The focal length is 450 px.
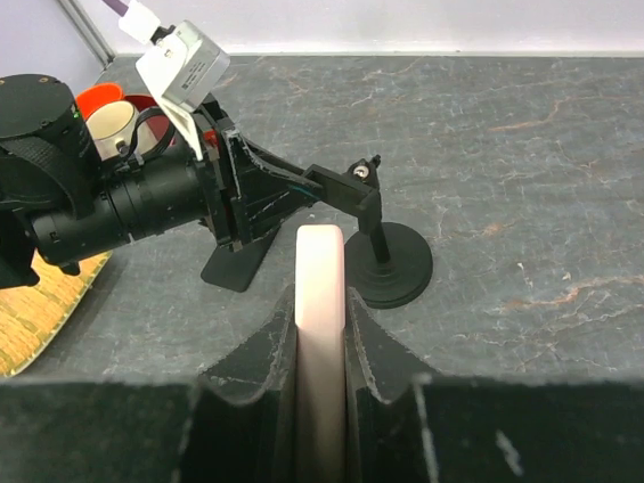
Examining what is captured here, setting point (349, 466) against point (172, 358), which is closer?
point (349, 466)

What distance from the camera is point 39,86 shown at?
0.796ft

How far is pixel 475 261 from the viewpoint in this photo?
0.510m

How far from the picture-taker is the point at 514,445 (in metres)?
0.031

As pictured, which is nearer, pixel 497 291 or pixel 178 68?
pixel 178 68

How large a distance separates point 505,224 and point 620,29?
0.379 meters

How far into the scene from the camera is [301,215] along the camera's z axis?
0.608 m

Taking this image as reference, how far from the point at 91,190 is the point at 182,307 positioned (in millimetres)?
323

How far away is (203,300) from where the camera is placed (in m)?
0.570

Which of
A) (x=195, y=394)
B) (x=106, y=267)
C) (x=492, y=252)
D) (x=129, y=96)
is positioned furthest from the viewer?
(x=129, y=96)

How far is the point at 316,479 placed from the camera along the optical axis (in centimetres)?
9.5

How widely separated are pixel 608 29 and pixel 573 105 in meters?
0.149

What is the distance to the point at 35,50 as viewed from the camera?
0.891m

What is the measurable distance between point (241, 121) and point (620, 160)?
0.559 metres

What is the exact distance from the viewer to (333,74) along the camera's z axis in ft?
2.509

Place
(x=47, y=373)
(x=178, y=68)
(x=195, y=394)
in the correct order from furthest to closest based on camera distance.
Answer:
(x=47, y=373) > (x=178, y=68) > (x=195, y=394)

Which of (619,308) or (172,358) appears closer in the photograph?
(619,308)

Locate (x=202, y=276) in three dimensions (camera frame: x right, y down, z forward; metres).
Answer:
(-0.156, 0.045, 0.584)

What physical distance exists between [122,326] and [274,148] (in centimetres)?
33.5

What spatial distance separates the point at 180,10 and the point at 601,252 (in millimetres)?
837

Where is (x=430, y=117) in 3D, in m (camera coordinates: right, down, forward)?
(0.161, -0.183, 0.654)

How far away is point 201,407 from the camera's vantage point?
39 mm

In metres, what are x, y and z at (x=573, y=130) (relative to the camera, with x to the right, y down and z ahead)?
(0.335, -0.148, 0.580)
